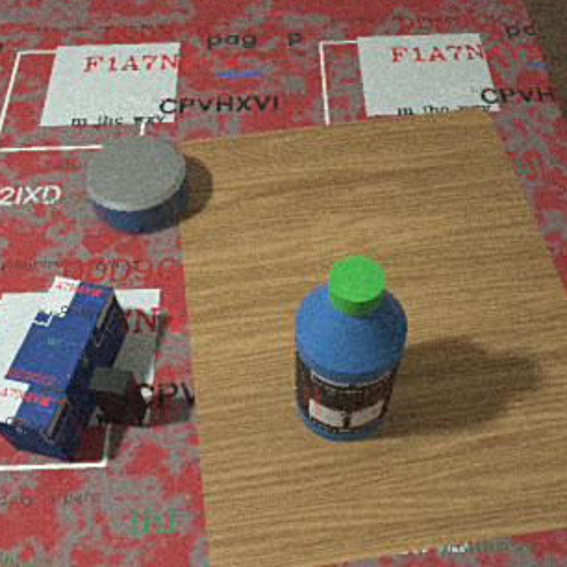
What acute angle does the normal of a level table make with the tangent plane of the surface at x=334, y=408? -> About 0°
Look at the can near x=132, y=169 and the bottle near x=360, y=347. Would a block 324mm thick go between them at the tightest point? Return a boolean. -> False
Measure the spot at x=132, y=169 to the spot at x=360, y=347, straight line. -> About 286mm
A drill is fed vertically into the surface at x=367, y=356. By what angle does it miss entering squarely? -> About 56°
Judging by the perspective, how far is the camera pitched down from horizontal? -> About 55°
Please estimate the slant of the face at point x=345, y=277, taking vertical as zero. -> About 90°
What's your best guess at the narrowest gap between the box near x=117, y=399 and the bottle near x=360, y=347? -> About 106mm
